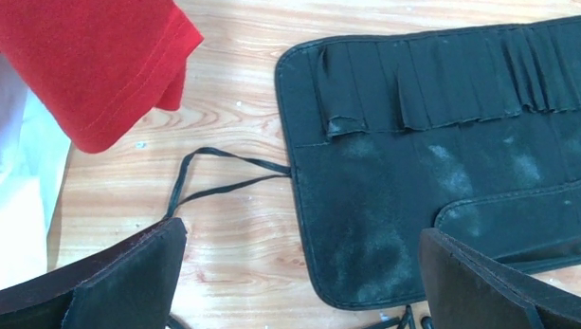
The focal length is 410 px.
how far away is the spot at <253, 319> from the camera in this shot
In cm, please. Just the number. 30
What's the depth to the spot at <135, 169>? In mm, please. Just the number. 316
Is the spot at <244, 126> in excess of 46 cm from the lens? no
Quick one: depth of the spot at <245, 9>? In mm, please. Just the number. 361
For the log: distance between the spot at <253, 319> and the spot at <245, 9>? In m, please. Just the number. 0.26
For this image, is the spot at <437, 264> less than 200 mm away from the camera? yes
